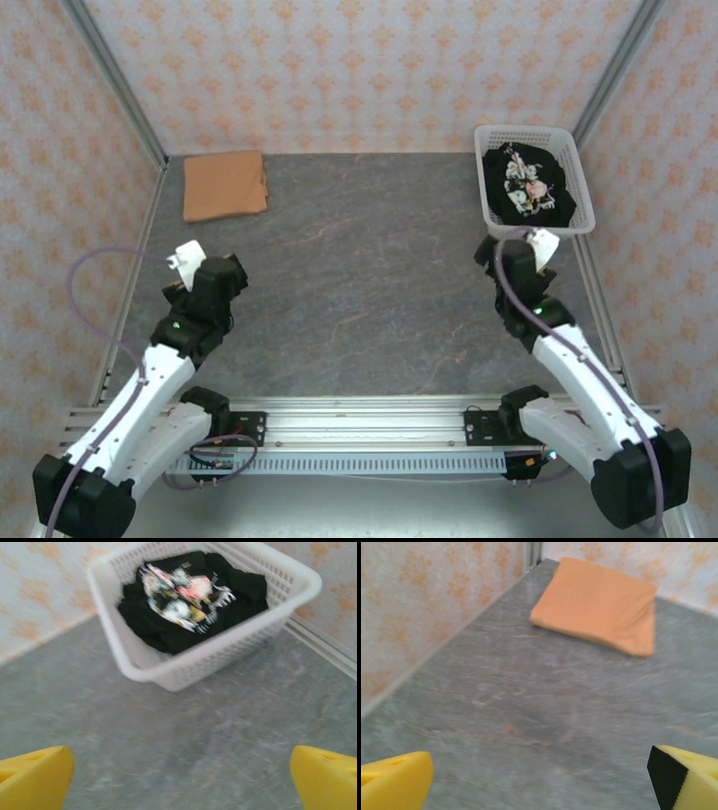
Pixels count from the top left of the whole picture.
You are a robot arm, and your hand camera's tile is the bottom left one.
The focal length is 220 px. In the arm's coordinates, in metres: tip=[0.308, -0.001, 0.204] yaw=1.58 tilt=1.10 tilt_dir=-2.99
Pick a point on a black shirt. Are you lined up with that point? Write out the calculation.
Black shirt: at (190, 598)
Spot straight below the gripper: (226, 802)
Offset right in the image ≈ -0.015 m
Offset up in the image ≈ 0.273 m
Image right, in the arm's axes = (cos(yaw), sin(yaw)) = (cos(1.58), sin(1.58)) = (-0.009, 1.000)
Image up, in the arm's axes = (-sin(yaw), cos(yaw)) = (-1.000, -0.009)
Move = offset right × image right + offset up × image up = -0.015 × (-0.009, 1.000) + 0.273 × (-1.000, -0.009) = (-0.273, -0.017) m
Goal = tip + move = (0.308, -0.001) + (-0.273, -0.017) = (0.035, -0.018) m
Length of the move = √((-0.273)² + (-0.017)²) = 0.274 m
Lined up (within 0.02 m)? 0.274 ≥ 0.02, so no
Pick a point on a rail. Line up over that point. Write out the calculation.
Rail: at (329, 645)
Spot straight below the gripper: (226, 802)
Offset right in the image ≈ 0.178 m
Offset up in the image ≈ 0.199 m
Image right, in the arm's axes = (cos(yaw), sin(yaw)) = (cos(1.58), sin(1.58)) = (-0.009, 1.000)
Image up, in the arm's axes = (-sin(yaw), cos(yaw)) = (-1.000, -0.009)
Move = offset right × image right + offset up × image up = 0.178 × (-0.009, 1.000) + 0.199 × (-1.000, -0.009) = (-0.201, 0.176) m
Goal = tip + move = (0.308, -0.001) + (-0.201, 0.176) = (0.107, 0.175) m
Length of the move = √((-0.201)² + 0.176²) = 0.267 m
Lined up to begin with (within 0.02 m)? 0.267 ≥ 0.02, so no
